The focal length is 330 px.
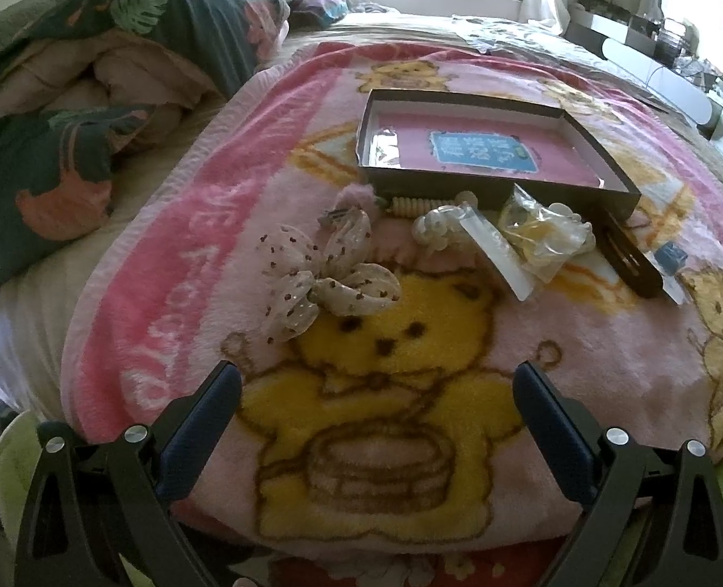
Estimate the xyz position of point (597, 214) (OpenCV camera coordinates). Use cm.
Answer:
(24.1, -7.8, 27.2)

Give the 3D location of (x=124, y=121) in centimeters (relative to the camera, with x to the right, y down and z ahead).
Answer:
(-33.5, -23.2, 32.8)

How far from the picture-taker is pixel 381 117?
0.411 m

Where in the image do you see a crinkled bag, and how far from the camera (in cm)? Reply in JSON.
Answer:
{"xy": [543, 239], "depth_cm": 21.7}

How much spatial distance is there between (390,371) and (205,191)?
0.940ft

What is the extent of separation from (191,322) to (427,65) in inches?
26.17

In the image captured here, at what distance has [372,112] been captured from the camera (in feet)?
1.296

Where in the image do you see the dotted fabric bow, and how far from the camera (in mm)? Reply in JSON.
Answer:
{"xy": [322, 274], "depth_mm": 219}

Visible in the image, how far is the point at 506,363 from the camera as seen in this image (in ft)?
0.626

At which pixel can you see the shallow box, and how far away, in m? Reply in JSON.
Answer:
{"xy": [489, 190], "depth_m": 0.267}

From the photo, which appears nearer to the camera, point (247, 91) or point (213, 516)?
point (213, 516)

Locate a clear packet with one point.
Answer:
[500,255]

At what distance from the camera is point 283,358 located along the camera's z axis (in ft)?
0.674

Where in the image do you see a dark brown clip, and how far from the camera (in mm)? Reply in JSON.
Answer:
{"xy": [629, 260], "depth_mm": 222}

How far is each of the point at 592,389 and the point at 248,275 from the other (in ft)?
0.867

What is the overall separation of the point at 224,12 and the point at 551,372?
63.6 cm

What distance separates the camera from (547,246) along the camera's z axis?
215 millimetres

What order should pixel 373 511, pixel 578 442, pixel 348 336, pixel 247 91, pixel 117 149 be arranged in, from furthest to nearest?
pixel 247 91, pixel 117 149, pixel 348 336, pixel 373 511, pixel 578 442

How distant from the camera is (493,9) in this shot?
184.5 centimetres

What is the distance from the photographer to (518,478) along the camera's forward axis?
0.528 ft

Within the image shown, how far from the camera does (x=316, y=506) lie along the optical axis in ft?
0.558

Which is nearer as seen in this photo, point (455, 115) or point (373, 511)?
point (373, 511)

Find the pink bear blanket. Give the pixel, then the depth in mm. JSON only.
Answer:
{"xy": [386, 363], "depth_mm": 199}
